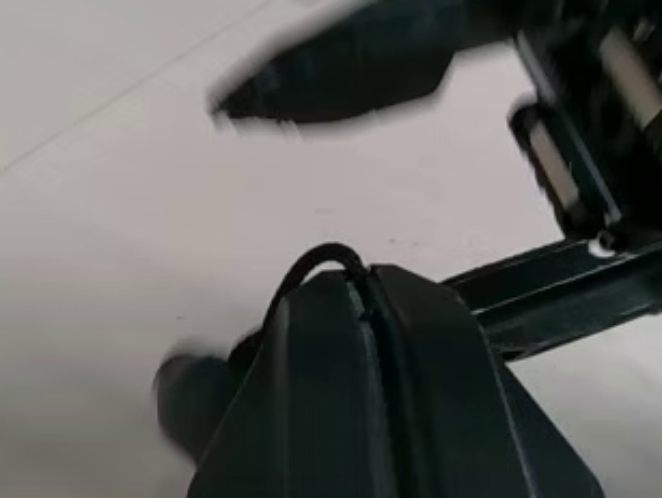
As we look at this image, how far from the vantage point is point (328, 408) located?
0.068 meters

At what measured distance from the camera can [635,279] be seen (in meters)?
0.162

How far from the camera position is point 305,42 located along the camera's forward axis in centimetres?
16.9

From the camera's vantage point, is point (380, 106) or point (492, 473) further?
point (380, 106)

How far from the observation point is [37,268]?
0.924ft

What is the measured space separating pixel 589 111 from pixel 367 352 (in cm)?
11.6

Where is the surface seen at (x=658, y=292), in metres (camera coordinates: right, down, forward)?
(0.061, 0.008, 0.163)

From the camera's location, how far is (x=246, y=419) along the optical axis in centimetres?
6.9

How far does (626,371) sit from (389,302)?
0.301 m

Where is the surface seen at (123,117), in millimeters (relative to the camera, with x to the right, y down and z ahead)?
(-94, -60, 379)

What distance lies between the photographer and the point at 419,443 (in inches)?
2.61

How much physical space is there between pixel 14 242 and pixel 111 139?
0.293ft

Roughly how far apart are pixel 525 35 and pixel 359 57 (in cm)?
3.8

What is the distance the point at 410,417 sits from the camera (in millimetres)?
68

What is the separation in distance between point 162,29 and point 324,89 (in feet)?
1.077

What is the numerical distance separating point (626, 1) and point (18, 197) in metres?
0.226

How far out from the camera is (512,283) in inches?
6.29

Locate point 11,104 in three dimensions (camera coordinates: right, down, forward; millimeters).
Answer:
(-137, -62, 356)

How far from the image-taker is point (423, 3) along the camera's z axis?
0.175 metres
